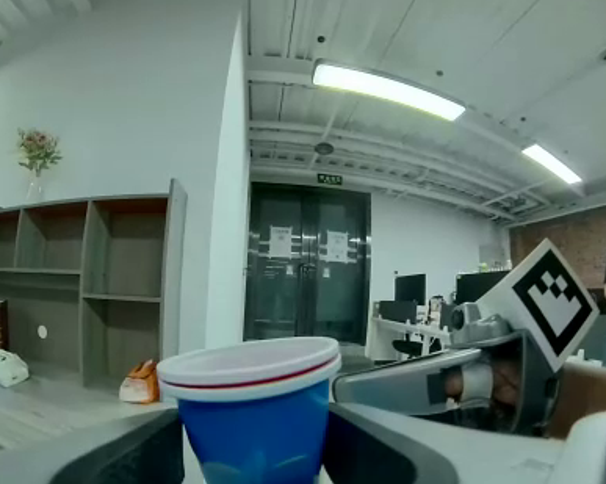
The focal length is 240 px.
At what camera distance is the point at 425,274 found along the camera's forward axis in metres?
2.768

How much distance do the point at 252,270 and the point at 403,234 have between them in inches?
97.76

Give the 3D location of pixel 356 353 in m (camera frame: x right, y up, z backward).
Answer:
(0.875, -1.654, -3.406)

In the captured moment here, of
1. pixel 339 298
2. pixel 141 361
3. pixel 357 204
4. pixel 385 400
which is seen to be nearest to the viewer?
pixel 385 400

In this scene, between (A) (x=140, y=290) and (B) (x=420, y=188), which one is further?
(B) (x=420, y=188)

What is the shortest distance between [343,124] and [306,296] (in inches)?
90.07

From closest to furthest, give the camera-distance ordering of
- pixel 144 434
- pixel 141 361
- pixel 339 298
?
pixel 144 434 → pixel 141 361 → pixel 339 298

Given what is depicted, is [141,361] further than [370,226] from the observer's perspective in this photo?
No

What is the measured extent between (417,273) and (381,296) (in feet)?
2.540

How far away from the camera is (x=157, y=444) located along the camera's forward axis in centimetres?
4.5

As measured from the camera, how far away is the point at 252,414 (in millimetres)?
52

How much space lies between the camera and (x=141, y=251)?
2.116 ft

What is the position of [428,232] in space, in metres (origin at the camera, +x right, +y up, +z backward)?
(2.135, 0.216, -4.061)

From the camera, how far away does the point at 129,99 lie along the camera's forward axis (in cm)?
73.7

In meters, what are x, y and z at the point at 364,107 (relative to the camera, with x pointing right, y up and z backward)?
(0.659, 1.390, -2.435)

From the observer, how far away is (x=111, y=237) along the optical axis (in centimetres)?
62.8

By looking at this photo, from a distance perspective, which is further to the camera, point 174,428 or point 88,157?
point 88,157

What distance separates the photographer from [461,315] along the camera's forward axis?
18.8 centimetres

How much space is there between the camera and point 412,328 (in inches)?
99.88

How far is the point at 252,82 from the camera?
6.835 ft

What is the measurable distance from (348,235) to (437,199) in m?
1.708

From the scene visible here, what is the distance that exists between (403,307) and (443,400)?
304.1 centimetres
